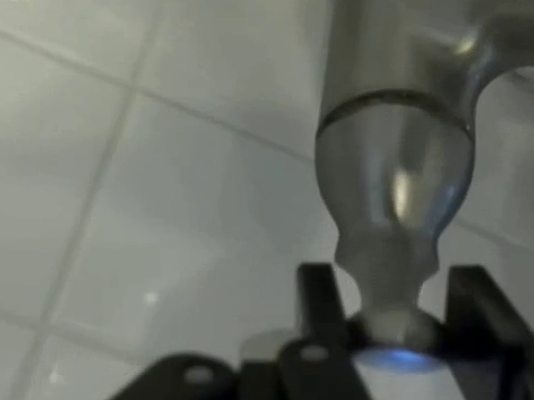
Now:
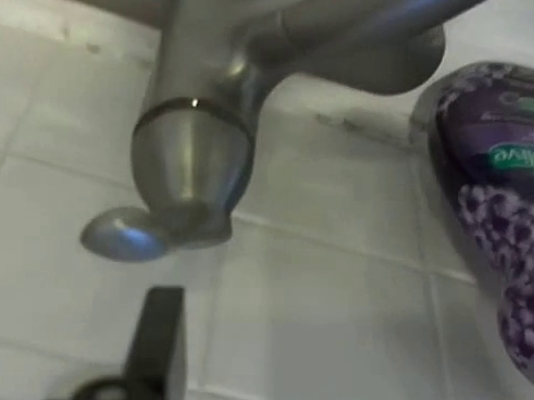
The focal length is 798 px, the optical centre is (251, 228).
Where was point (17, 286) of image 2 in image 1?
[152, 281]
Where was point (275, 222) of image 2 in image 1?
hidden
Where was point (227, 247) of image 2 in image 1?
hidden
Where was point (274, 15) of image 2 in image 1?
out of view
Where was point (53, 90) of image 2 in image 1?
[184, 0]
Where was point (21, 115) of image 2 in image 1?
[148, 34]
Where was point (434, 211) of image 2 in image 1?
out of view
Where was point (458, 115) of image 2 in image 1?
out of view
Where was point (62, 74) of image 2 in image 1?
out of view
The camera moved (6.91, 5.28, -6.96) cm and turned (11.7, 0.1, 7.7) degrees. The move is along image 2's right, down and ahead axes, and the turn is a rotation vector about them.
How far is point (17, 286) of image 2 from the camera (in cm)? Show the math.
In image 1: (152, 281)
Lens distortion: small
With the camera's turn undone = (152, 281) rotated by (-11.7, -0.1, -7.7) degrees = (166, 462)
Shift in y = 462 - 286 = 176 px
Pixels from centre = 462 - 228 = 234 px
Depth = (focal length * move down - pixels from centre * move ahead) / shift = (798 * 5.28 - 234 * (-6.96)) / 176 = (4213.44 - (-1628.64)) / 176 = 5842.08 / 176 = 33.2 cm
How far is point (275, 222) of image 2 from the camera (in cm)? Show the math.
In image 1: hidden, so can't triangulate
Depth: about 41.2 cm
